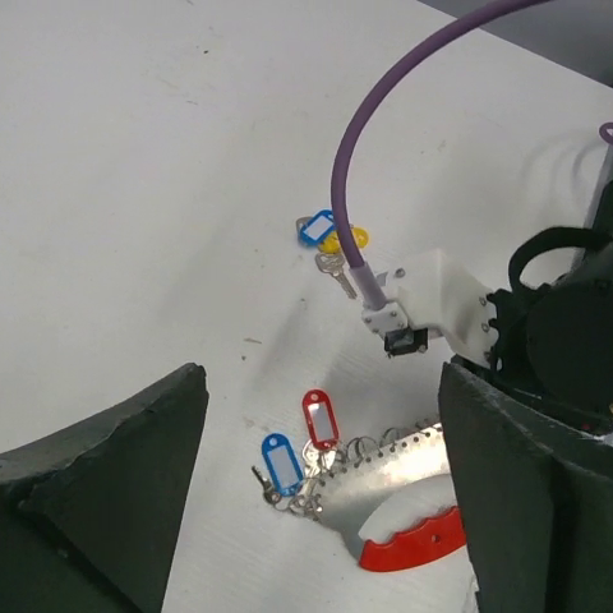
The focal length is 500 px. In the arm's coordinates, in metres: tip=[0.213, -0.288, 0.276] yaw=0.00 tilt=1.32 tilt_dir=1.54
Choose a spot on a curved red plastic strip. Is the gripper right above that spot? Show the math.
Curved red plastic strip: pixel (413, 548)
Where the gripper would land: (285, 478)
Error right in the picture ≈ 0.096 m
Error up in the picture ≈ -0.047 m
Picture right, in the arm's axes = (cos(yaw), sin(yaw)) = (cos(0.00), sin(0.00)) = (1.000, 0.000)
Picture up, in the arm's axes = (-sin(yaw), cos(yaw)) = (0.000, 1.000)
Move = error right × picture right + error up × picture up = 0.096 × (1.000, 0.000) + (-0.047) × (0.000, 1.000) = (0.096, -0.047) m
Target = tip + move = (0.213, -0.288) + (0.096, -0.047) = (0.309, -0.335) m
Length of the move = √(0.096² + (-0.047)²) = 0.107 m
Lined up (within 0.02 m)? 0.107 ≥ 0.02, so no
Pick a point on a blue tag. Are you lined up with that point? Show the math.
Blue tag: pixel (279, 454)
Where the gripper would land: (285, 478)
Error right in the picture ≈ -0.006 m
Error up in the picture ≈ 0.018 m
Picture right, in the arm's axes = (cos(yaw), sin(yaw)) = (cos(0.00), sin(0.00)) = (1.000, 0.000)
Picture up, in the arm's axes = (-sin(yaw), cos(yaw)) = (0.000, 1.000)
Move = error right × picture right + error up × picture up = -0.006 × (1.000, 0.000) + 0.018 × (0.000, 1.000) = (-0.006, 0.018) m
Target = tip + move = (0.213, -0.288) + (-0.006, 0.018) = (0.207, -0.270) m
Length of the move = √((-0.006)² + 0.018²) = 0.019 m
Lined up (within 0.02 m)? 0.019 < 0.02, so yes
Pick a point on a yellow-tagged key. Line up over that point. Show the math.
Yellow-tagged key: pixel (327, 243)
Where the gripper would land: (285, 478)
Error right in the picture ≈ 0.029 m
Error up in the picture ≈ 0.206 m
Picture right, in the arm's axes = (cos(yaw), sin(yaw)) = (cos(0.00), sin(0.00)) = (1.000, 0.000)
Picture up, in the arm's axes = (-sin(yaw), cos(yaw)) = (0.000, 1.000)
Move = error right × picture right + error up × picture up = 0.029 × (1.000, 0.000) + 0.206 × (0.000, 1.000) = (0.029, 0.206) m
Target = tip + move = (0.213, -0.288) + (0.029, 0.206) = (0.242, -0.082) m
Length of the move = √(0.029² + 0.206²) = 0.208 m
Lined up already (within 0.02 m)? 0.208 ≥ 0.02, so no
